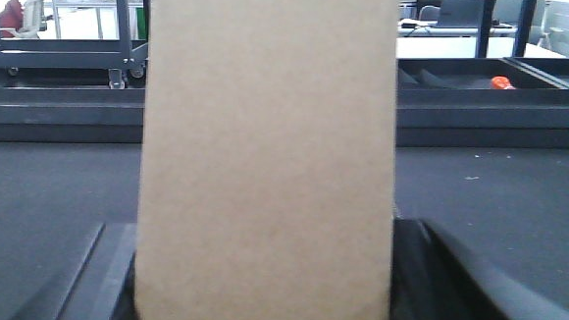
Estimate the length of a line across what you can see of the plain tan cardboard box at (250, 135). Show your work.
Actual span ≈ 4.8 cm
Edge pixels: (145, 131), (393, 141)
Span in the image = √((393 − 145)² + (141 − 131)²) = 248 px
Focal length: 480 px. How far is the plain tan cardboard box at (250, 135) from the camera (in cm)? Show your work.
Depth = focal length × actual span ÷ span in the image = 480 × 4.8 ÷ 248 = 9.3 cm
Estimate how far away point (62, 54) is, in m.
1.70
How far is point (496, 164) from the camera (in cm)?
85.7
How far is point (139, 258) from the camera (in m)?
0.09
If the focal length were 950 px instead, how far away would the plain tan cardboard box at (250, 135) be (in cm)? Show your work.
Depth = focal length × actual span ÷ span in the image = 950 × 4.8 ÷ 248 = 18.4 cm
